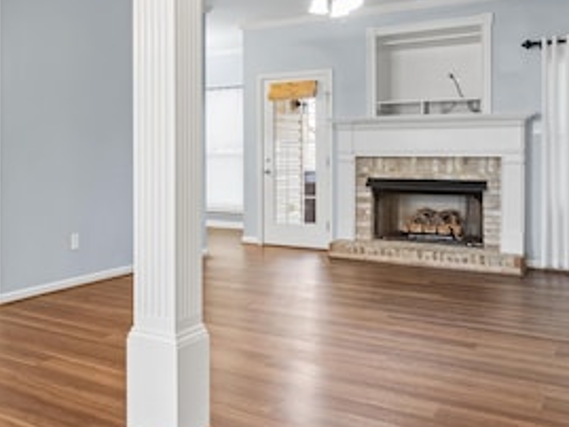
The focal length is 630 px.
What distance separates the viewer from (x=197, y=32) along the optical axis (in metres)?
2.43

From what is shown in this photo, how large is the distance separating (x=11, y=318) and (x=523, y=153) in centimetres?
505

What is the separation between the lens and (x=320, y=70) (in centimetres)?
753

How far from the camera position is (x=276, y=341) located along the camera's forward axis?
3.88 metres

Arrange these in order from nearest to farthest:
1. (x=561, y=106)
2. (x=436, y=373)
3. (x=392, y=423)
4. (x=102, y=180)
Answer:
(x=392, y=423), (x=436, y=373), (x=102, y=180), (x=561, y=106)

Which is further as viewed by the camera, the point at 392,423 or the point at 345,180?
the point at 345,180

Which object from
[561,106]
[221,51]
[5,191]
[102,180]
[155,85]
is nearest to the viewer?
[155,85]

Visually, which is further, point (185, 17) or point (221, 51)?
point (221, 51)

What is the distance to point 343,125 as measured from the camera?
732 centimetres

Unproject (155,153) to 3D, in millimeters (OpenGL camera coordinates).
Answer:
(-495, 231, -2358)

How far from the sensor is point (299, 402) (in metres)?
2.97

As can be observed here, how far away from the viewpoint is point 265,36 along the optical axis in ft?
25.5

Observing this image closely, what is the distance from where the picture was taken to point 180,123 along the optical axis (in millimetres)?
2349

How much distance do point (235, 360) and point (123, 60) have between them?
10.5ft

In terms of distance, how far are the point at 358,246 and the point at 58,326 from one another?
3.96 metres

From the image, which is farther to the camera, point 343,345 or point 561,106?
point 561,106

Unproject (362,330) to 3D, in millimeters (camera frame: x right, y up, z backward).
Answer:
(442, -719, -4231)

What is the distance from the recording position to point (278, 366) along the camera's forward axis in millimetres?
3426

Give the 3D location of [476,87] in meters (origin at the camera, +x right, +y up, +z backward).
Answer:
(1.94, 1.35, -7.20)

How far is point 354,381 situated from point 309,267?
3.24 meters

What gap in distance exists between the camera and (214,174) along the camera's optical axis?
9582 mm

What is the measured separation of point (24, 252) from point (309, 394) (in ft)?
8.36

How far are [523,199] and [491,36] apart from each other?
1.64 m
